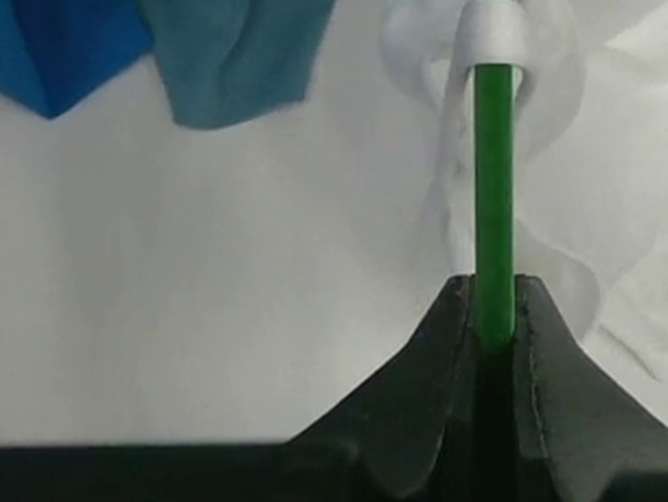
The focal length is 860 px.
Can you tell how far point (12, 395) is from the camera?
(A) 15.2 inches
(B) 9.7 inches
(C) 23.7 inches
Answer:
(A) 15.2 inches
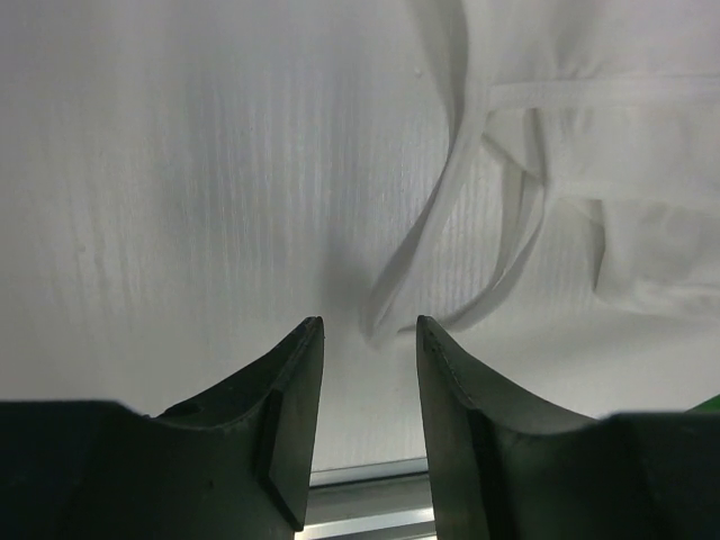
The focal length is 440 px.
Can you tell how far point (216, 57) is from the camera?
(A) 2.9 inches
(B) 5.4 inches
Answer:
(B) 5.4 inches
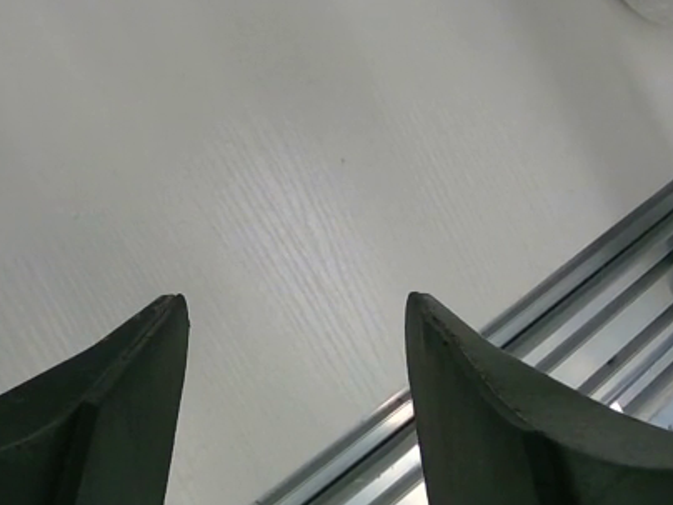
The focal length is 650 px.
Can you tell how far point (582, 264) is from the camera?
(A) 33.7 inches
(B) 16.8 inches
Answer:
(B) 16.8 inches
